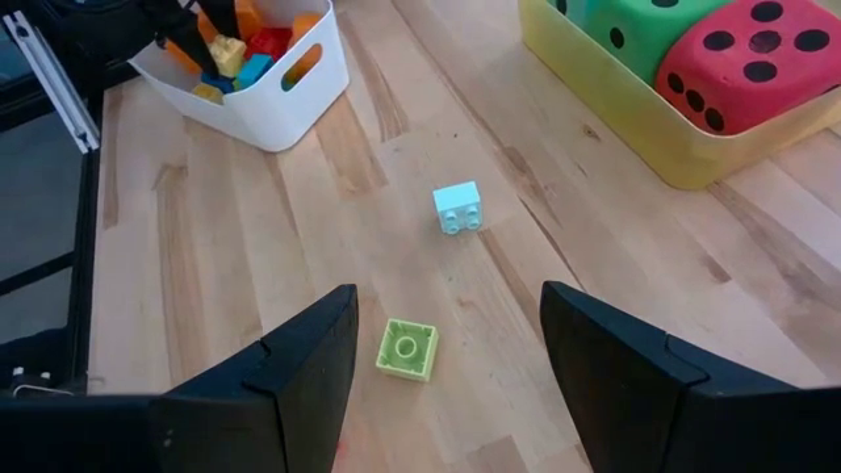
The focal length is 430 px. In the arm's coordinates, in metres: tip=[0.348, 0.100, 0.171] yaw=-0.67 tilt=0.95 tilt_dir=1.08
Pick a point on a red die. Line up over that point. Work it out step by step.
Red die: pixel (752, 63)
Spot straight below the gripper: (509, 421)
Gap right in the picture ≈ 0.172 m
Gap up in the picture ≈ 0.182 m
Picture right, in the arm's axes = (cos(yaw), sin(yaw)) = (cos(-0.67), sin(-0.67)) = (0.784, -0.621)
Picture up, in the arm's axes = (-sin(yaw), cos(yaw)) = (0.621, 0.784)
Move = gap right × picture right + gap up × picture up = 0.172 × (0.784, -0.621) + 0.182 × (0.621, 0.784) = (0.248, 0.036) m
Target = tip + move = (0.348, 0.100) + (0.248, 0.036) = (0.596, 0.136) m
Distance to move = √(0.248² + 0.036²) = 0.251 m
Lined up to begin with (within 0.02 m)? 0.251 ≥ 0.02, so no
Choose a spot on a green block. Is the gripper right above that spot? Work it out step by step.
Green block: pixel (410, 339)
Spot straight below the gripper: (509, 421)
Gap right in the picture ≈ -0.055 m
Gap up in the picture ≈ 0.047 m
Picture right, in the arm's axes = (cos(yaw), sin(yaw)) = (cos(-0.67), sin(-0.67)) = (0.784, -0.621)
Picture up, in the arm's axes = (-sin(yaw), cos(yaw)) = (0.621, 0.784)
Move = gap right × picture right + gap up × picture up = -0.055 × (0.784, -0.621) + 0.047 × (0.621, 0.784) = (-0.014, 0.071) m
Target = tip + move = (0.348, 0.100) + (-0.014, 0.071) = (0.334, 0.171) m
Distance to move = √((-0.014)² + 0.071²) = 0.072 m
Lined up (within 0.02 m)? 0.072 ≥ 0.02, so no
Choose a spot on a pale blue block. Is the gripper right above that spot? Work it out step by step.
Pale blue block: pixel (456, 197)
Spot straight below the gripper: (509, 421)
Gap right in the picture ≈ -0.019 m
Gap up in the picture ≈ 0.147 m
Picture right, in the arm's axes = (cos(yaw), sin(yaw)) = (cos(-0.67), sin(-0.67)) = (0.784, -0.621)
Picture up, in the arm's axes = (-sin(yaw), cos(yaw)) = (0.621, 0.784)
Move = gap right × picture right + gap up × picture up = -0.019 × (0.784, -0.621) + 0.147 × (0.621, 0.784) = (0.076, 0.127) m
Target = tip + move = (0.348, 0.100) + (0.076, 0.127) = (0.424, 0.227) m
Distance to move = √(0.076² + 0.127²) = 0.148 m
Lined up (within 0.02 m)? 0.148 ≥ 0.02, so no
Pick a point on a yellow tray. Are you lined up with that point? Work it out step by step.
Yellow tray: pixel (693, 157)
Spot straight below the gripper: (509, 421)
Gap right in the picture ≈ 0.139 m
Gap up in the picture ≈ 0.150 m
Picture right, in the arm's axes = (cos(yaw), sin(yaw)) = (cos(-0.67), sin(-0.67)) = (0.784, -0.621)
Picture up, in the arm's axes = (-sin(yaw), cos(yaw)) = (0.621, 0.784)
Move = gap right × picture right + gap up × picture up = 0.139 × (0.784, -0.621) + 0.150 × (0.621, 0.784) = (0.202, 0.031) m
Target = tip + move = (0.348, 0.100) + (0.202, 0.031) = (0.550, 0.131) m
Distance to move = √(0.202² + 0.031²) = 0.204 m
Lined up (within 0.02 m)? 0.204 ≥ 0.02, so no
